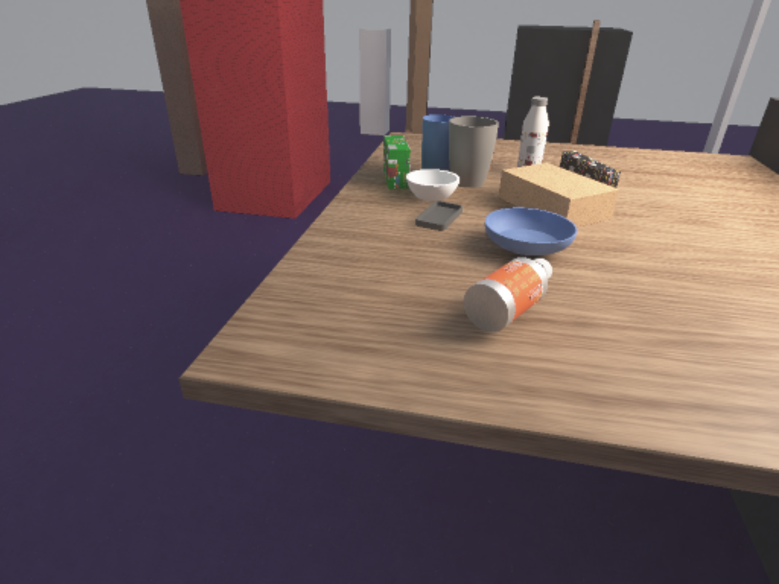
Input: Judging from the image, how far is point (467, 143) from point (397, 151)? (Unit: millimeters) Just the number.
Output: 133
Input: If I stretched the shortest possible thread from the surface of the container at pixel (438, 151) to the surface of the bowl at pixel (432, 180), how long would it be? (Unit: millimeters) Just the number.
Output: 64
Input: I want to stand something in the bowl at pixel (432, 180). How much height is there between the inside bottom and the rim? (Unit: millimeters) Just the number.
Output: 34
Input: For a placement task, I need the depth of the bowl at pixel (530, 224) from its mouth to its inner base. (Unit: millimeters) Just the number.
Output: 28
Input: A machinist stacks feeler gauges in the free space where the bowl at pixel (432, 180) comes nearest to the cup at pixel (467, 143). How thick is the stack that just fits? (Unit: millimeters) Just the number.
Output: 27
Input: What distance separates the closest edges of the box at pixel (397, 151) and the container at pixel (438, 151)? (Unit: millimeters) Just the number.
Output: 38
